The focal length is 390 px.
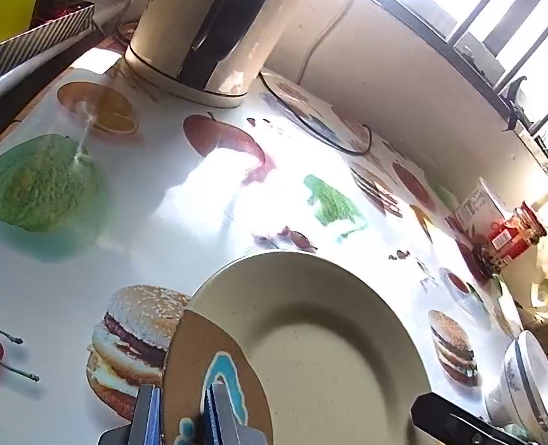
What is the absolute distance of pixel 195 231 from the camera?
0.837 feet

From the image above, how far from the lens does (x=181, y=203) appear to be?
26.7 centimetres

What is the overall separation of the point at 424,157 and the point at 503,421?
52.9 centimetres

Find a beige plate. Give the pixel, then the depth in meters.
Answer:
[327, 374], 0.161 meters

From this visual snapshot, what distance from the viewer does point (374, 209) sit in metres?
0.446

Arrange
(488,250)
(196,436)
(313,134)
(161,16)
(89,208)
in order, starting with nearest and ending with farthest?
(196,436)
(89,208)
(161,16)
(313,134)
(488,250)

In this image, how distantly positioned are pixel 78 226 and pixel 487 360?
45.6cm

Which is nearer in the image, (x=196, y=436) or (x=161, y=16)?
(x=196, y=436)

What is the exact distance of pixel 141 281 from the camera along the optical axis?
206 mm

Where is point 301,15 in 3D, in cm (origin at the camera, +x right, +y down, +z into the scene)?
(6.4, -34.5, 58.8)

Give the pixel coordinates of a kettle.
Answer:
[213, 0]

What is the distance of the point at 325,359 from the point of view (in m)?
0.165

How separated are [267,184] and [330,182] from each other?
0.104 meters

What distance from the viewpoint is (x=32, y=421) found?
125 millimetres

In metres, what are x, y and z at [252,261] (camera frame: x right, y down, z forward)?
(-0.009, 0.016, 0.160)

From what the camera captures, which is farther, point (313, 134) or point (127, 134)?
point (313, 134)

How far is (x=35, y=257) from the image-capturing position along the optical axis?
17.7 centimetres

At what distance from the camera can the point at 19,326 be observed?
0.488 ft

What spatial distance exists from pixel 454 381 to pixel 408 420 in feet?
0.666
